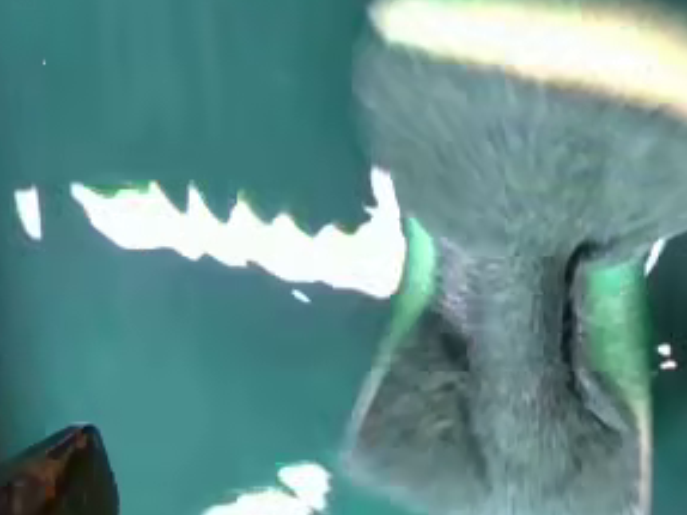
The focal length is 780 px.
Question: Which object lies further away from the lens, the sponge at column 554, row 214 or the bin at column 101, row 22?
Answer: The bin lies farther out.

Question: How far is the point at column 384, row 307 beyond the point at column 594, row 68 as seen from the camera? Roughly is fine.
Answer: Close to 66 mm.

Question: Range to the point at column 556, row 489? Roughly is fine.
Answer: Its depth is about 124 mm.

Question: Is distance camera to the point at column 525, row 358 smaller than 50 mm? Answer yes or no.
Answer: No

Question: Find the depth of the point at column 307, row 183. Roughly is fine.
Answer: Close to 142 mm.

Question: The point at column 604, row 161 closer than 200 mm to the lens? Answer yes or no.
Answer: Yes

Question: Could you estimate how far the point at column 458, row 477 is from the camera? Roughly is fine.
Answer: Its depth is about 128 mm.

